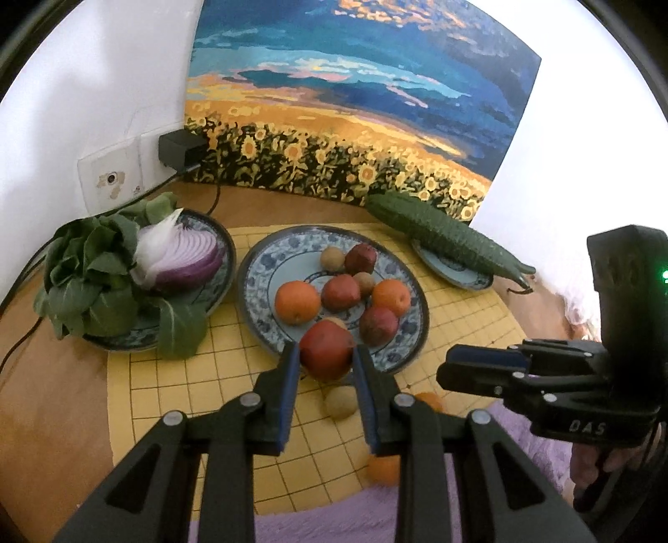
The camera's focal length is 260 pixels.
**Which would the camera see as farther away: the spot at (160, 144) or the spot at (266, 468)?**
the spot at (160, 144)

**What's the distance from my viewpoint to the spot at (394, 105) in centimeters?**
27.1 cm

**Is the spot at (291, 414) or the spot at (416, 305) the nearer one?**
the spot at (291, 414)

**What is the depth value of the spot at (393, 362) in centimeters?**
19.1 cm

**How far would I have to move to get from the spot at (291, 414) to the spot at (266, 468) in a straight line in centimeters?**
8.7 cm

